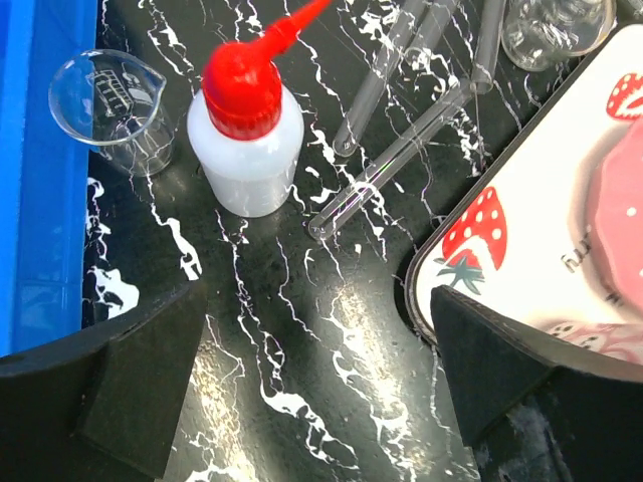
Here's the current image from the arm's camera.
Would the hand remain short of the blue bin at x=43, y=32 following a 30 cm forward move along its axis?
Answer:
Nope
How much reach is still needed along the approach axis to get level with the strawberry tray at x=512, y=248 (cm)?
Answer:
Roughly 11.8 cm.
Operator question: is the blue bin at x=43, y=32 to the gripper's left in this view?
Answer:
Yep
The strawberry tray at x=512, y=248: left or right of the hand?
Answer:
Looks like right.
